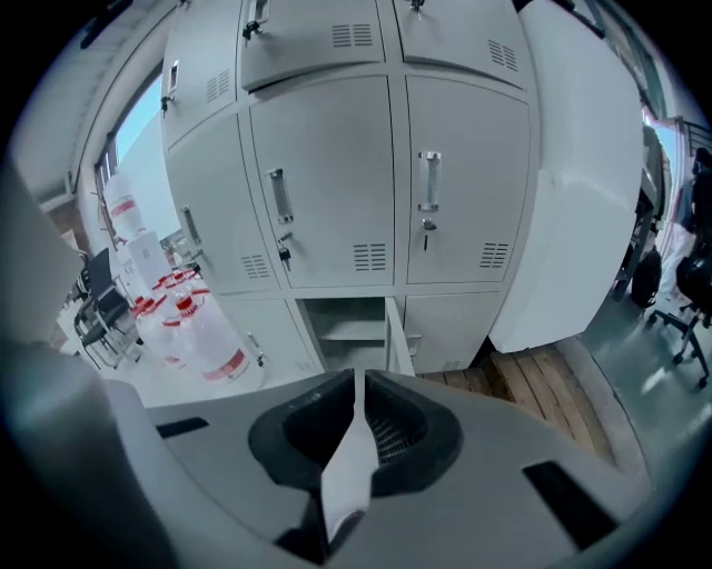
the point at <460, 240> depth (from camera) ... 0.332 m
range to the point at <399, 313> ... 0.451 m
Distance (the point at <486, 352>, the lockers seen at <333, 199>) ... 0.693 m
